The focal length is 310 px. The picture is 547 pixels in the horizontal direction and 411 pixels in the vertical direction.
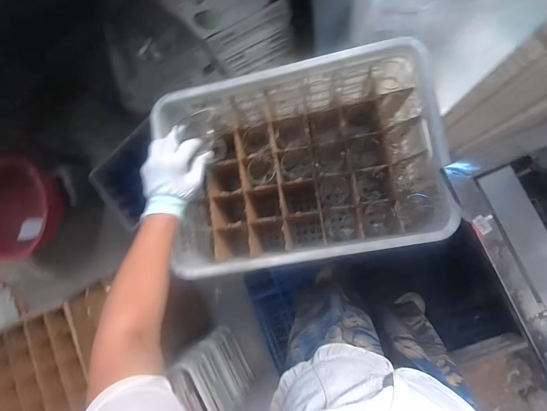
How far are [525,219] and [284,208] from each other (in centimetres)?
45.5

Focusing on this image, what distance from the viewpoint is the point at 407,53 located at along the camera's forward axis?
675 mm

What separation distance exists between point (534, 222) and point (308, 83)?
53.2 cm

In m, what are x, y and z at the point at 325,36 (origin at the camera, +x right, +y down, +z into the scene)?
(0.221, -0.725, 1.331)

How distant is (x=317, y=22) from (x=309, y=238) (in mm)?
909

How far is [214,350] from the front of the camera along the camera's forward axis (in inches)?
54.33

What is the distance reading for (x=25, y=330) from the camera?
2.972ft

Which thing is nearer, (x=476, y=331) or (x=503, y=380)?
(x=503, y=380)

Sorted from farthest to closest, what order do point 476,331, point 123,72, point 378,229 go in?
point 123,72 → point 476,331 → point 378,229

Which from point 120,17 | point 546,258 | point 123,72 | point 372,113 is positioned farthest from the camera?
point 120,17

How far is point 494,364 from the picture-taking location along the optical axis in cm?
119.9

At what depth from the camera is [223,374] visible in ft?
4.532

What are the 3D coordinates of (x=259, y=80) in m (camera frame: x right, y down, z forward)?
(-0.033, -0.295, 0.734)

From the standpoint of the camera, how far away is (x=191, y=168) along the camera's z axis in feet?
1.709

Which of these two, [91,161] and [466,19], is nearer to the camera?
[466,19]

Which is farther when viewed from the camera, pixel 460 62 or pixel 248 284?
pixel 460 62

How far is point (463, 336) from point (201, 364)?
1.098m

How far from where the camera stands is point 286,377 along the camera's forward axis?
57.1cm

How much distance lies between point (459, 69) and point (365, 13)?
0.746m

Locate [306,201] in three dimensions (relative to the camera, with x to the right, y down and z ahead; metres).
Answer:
(0.094, -0.010, 0.887)

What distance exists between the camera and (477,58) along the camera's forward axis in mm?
1669

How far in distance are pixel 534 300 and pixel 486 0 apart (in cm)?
166.4

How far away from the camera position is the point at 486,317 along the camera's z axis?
1.278m
